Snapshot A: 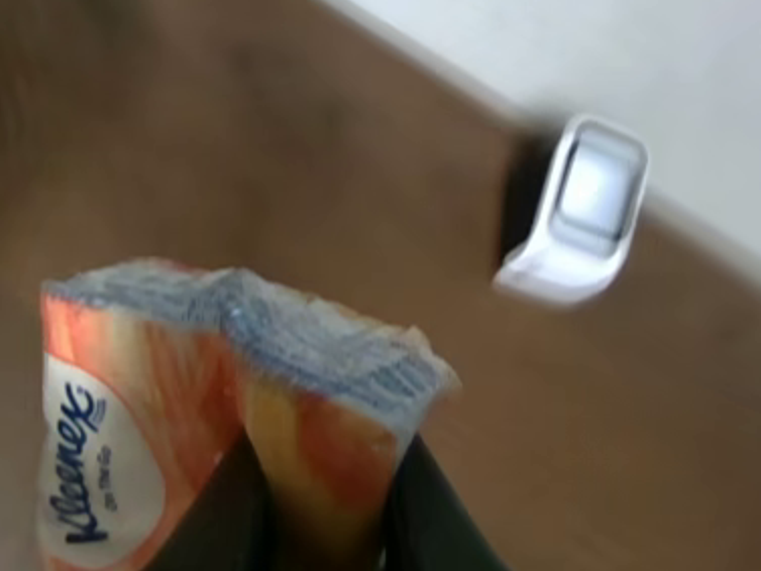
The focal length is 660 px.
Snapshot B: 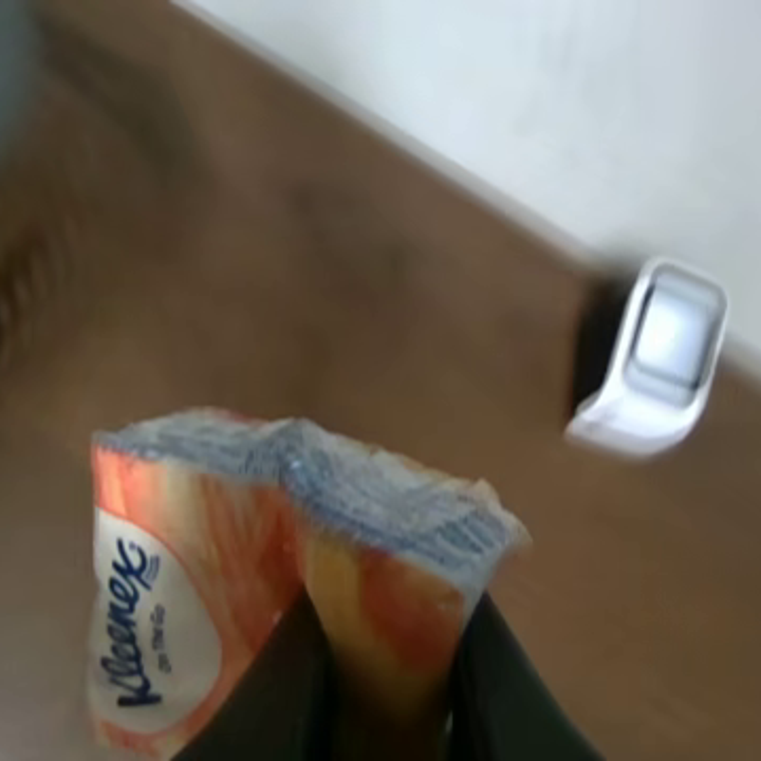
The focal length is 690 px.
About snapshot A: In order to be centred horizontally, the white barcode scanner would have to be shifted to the left.
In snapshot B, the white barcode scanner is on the right.
